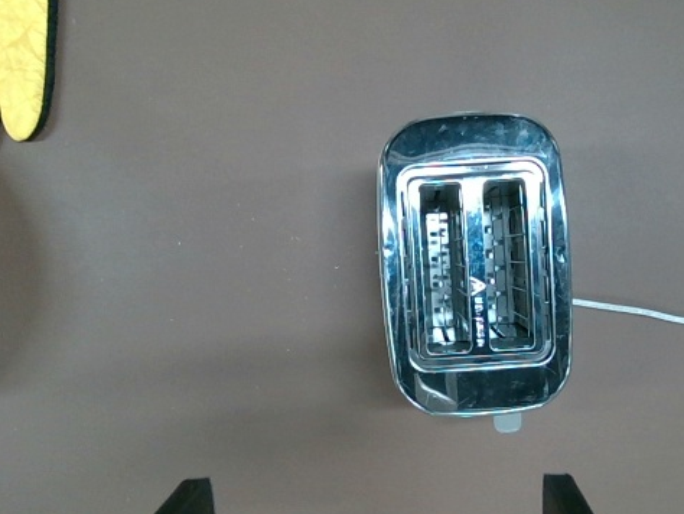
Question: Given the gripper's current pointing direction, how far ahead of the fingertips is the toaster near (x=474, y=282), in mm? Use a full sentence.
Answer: The gripper's remaining advance to be level with the toaster near (x=474, y=282) is 293mm.

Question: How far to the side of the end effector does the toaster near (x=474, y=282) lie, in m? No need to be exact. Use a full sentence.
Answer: Relative to the jaws, the side-to-side position of the toaster near (x=474, y=282) is 0.06m right.

